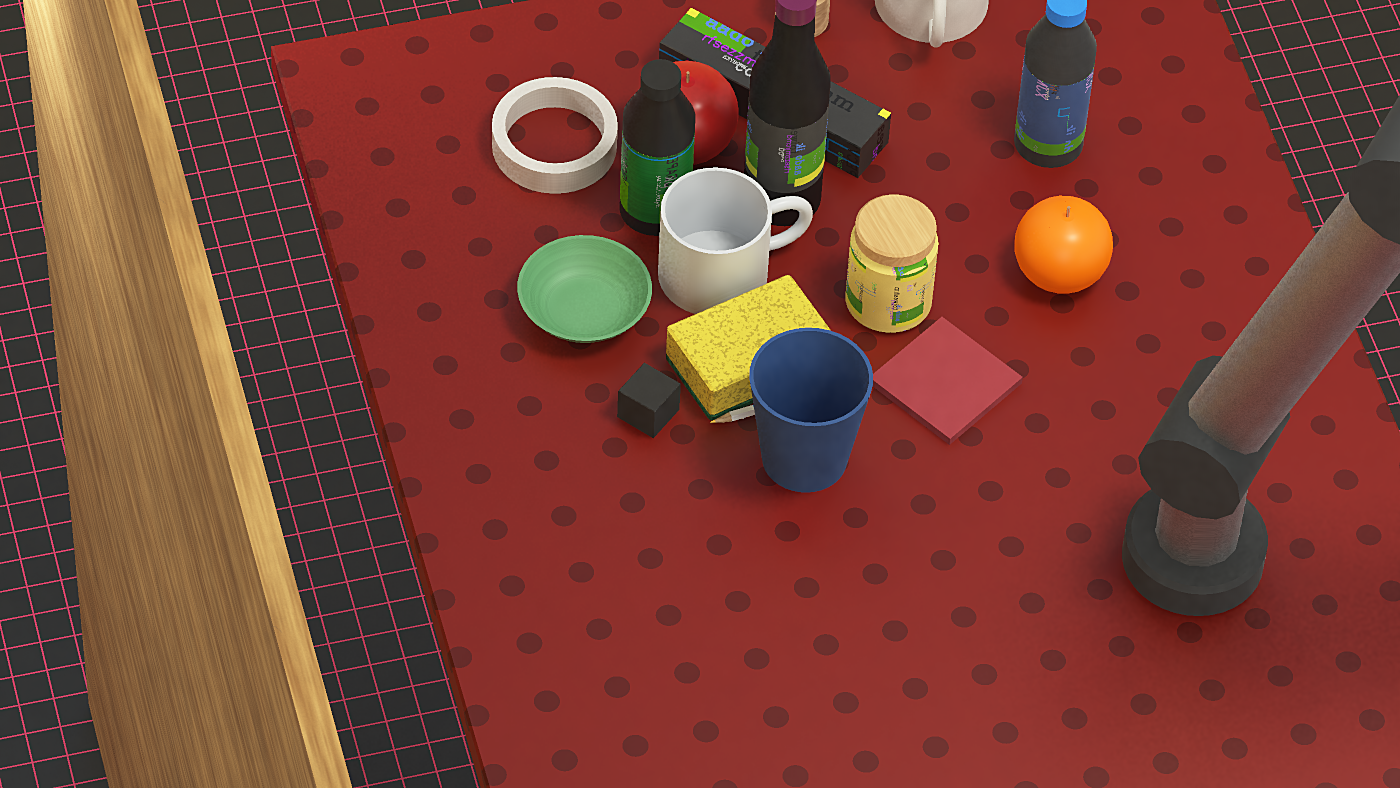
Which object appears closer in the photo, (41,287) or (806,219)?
(806,219)

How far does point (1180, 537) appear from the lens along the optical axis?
4.000 meters

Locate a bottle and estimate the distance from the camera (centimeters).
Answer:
[789, 111], 413.5 centimeters

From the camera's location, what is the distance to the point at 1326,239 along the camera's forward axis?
370.0 centimetres

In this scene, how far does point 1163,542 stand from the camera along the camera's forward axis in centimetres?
402.3

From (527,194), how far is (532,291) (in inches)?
4.16

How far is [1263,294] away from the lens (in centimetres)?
421.9

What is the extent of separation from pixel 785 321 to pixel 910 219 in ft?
0.392

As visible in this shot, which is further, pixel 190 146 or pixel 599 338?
pixel 190 146

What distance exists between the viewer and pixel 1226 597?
13.190ft

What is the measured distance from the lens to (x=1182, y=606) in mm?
4025

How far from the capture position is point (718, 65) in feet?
14.071

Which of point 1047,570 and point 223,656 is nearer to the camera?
point 223,656

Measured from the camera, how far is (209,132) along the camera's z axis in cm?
539.6

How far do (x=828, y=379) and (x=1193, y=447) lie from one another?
0.319 m

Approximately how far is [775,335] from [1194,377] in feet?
1.140

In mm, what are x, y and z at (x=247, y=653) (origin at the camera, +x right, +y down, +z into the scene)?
(-283, 162, 3492)

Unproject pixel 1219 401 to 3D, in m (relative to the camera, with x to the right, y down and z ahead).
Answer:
(0.360, 0.005, 3.869)
